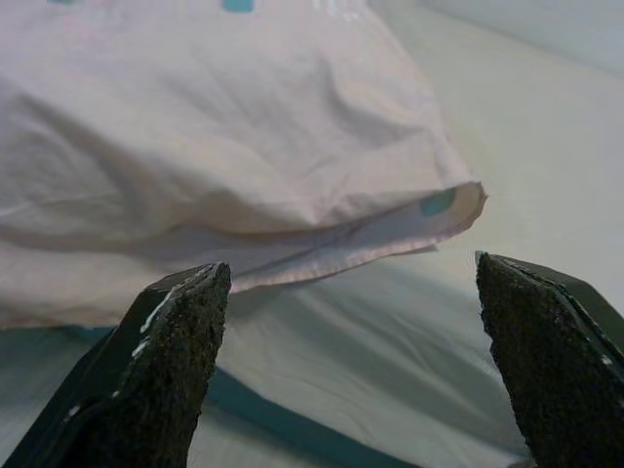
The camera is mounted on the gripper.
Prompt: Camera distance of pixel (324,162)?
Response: About 9.8 inches.

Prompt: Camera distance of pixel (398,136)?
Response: About 10.1 inches.

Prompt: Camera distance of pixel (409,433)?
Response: About 15.3 inches.

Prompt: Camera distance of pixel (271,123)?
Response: About 9.2 inches.

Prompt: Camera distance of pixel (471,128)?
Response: About 18.9 inches.

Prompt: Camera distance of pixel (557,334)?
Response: About 2.8 inches.

